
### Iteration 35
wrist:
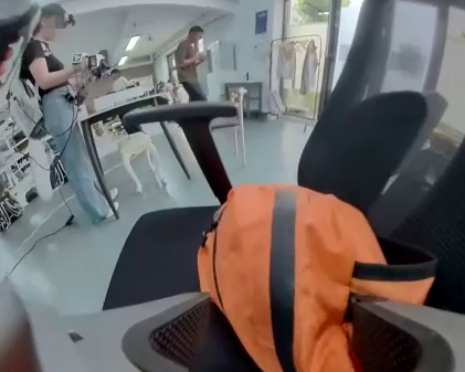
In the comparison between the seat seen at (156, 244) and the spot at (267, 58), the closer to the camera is the seat seen at (156, 244).
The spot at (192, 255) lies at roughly 314 mm from the camera.
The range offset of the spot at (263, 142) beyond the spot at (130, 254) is 1838 mm.

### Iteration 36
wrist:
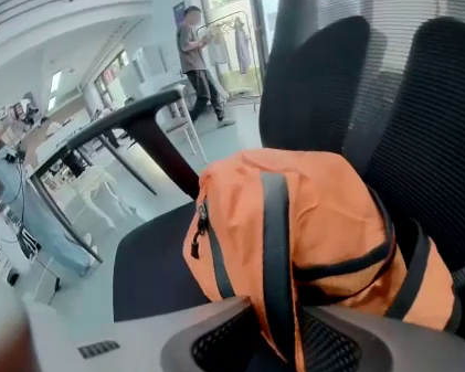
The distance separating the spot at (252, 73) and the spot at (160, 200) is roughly 2654 mm.
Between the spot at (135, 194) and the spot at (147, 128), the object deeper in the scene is the spot at (135, 194).
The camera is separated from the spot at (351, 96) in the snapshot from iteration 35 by 210 mm.
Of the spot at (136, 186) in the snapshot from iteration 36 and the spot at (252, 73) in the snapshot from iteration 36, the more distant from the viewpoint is the spot at (252, 73) in the snapshot from iteration 36.
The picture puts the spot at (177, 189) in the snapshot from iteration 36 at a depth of 1486 mm.
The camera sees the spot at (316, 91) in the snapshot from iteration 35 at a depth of 2578 mm.
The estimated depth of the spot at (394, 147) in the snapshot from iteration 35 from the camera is 133 mm.
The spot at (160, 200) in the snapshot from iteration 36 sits 1441 mm from the camera.
